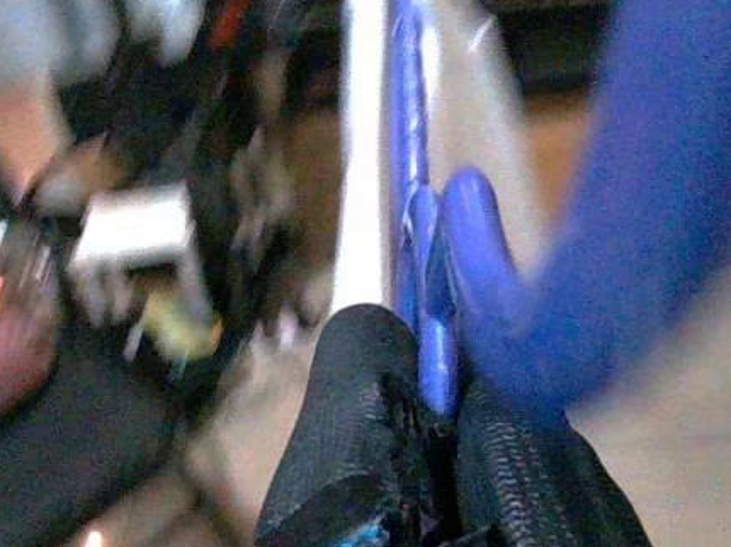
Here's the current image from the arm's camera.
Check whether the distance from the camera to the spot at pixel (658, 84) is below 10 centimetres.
yes

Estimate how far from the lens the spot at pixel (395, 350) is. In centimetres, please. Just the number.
7.9

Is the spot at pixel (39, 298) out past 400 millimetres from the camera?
yes

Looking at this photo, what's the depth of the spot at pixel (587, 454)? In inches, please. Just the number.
2.8

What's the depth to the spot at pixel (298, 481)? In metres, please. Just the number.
0.064

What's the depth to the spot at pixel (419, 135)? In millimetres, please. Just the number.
138

